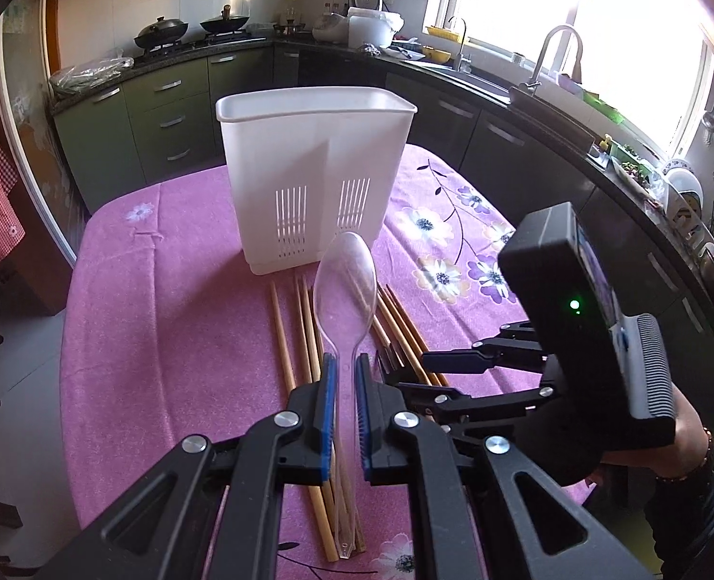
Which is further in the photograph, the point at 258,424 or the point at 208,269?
the point at 208,269

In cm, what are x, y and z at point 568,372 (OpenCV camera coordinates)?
(8.2, 3.1, 8.9)

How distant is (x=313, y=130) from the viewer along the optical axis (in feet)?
0.56

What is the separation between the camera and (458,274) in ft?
1.02

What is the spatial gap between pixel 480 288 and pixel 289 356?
211mm

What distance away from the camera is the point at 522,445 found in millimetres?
101

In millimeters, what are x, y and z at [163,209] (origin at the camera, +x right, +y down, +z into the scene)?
(-250, -106, 313)

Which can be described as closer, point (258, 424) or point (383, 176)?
point (258, 424)

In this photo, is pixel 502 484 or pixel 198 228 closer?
pixel 502 484

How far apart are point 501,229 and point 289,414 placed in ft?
1.29

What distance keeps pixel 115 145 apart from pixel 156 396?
1.61 m

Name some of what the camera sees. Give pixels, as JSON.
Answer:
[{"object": "clear spoon", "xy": [345, 284]}, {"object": "small lit screen", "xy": [598, 284]}]

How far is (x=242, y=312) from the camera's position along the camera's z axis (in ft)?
0.81

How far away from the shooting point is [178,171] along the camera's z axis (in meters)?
1.42

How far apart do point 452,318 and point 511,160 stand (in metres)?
0.71

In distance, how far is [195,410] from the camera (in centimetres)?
18.7

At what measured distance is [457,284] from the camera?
302 millimetres

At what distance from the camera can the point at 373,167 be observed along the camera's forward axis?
0.717ft
